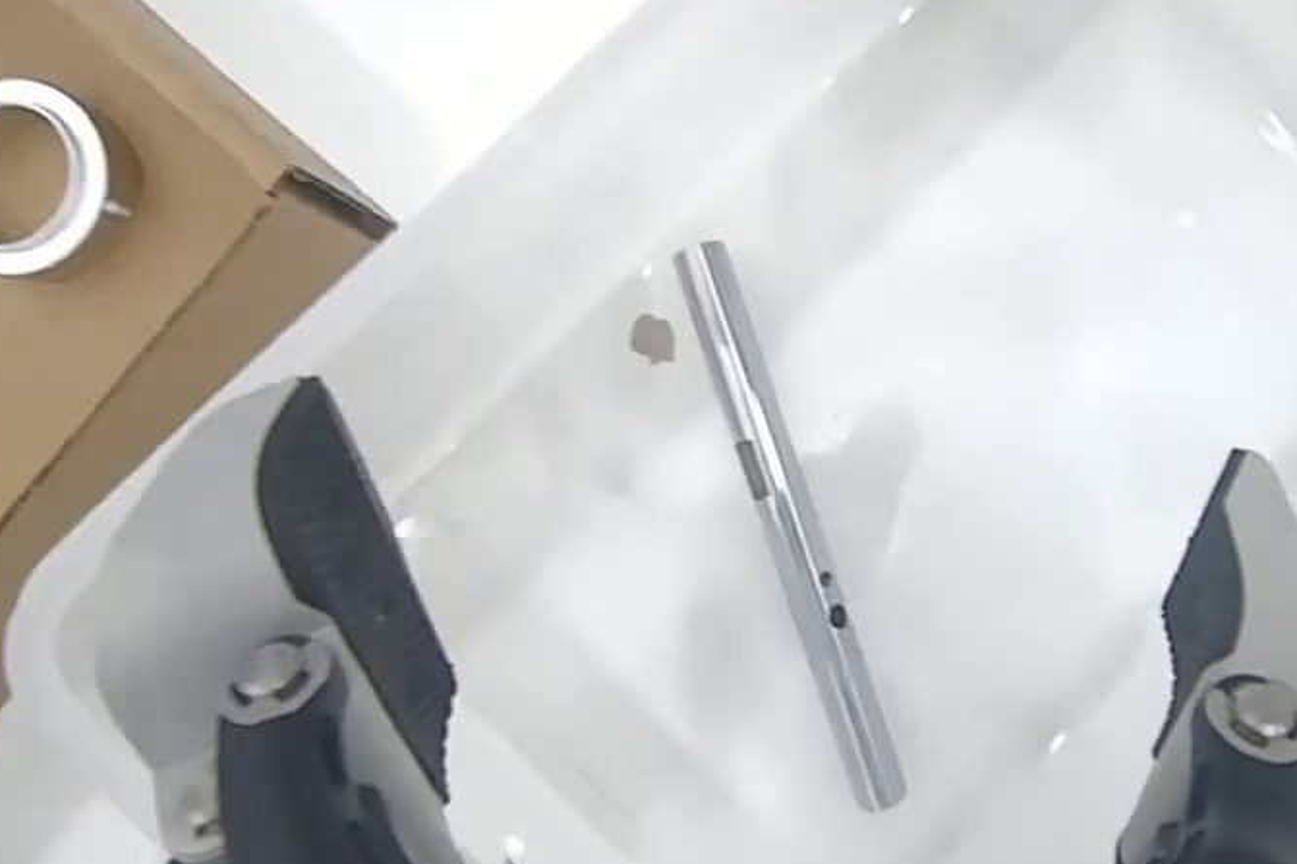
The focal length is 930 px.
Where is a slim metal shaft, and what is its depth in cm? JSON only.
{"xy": [783, 522], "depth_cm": 24.2}
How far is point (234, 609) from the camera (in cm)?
9.0
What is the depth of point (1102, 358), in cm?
25.1
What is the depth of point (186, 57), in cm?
21.1
